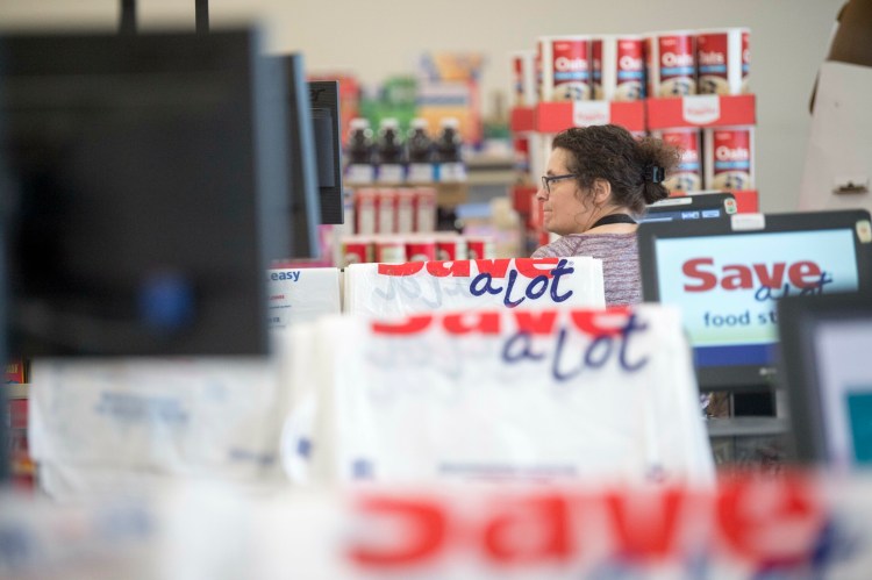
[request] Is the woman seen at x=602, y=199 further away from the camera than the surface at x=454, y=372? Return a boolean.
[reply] true
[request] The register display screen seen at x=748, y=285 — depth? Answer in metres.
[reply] 3.023 metres
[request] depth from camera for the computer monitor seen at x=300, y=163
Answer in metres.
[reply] 2.912 metres
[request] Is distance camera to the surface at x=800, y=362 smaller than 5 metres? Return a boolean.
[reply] true
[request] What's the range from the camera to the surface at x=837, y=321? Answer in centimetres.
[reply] 257.3 centimetres
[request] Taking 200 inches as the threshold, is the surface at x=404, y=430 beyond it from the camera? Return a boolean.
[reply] false
